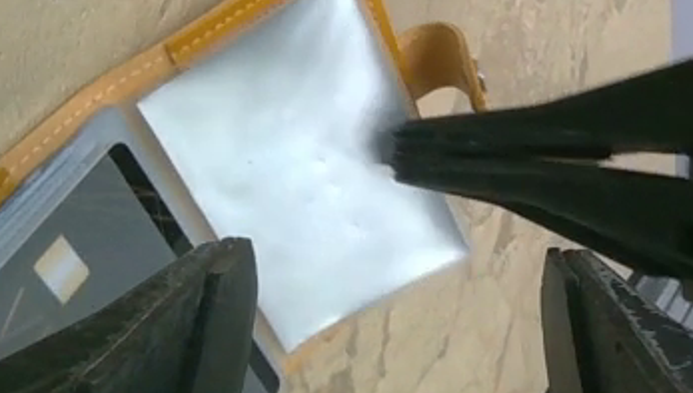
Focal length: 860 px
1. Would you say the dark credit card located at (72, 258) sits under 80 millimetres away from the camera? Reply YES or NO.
NO.
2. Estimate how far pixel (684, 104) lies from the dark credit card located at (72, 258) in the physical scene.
About 126 millimetres.
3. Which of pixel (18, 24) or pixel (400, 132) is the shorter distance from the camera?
Pixel (18, 24).
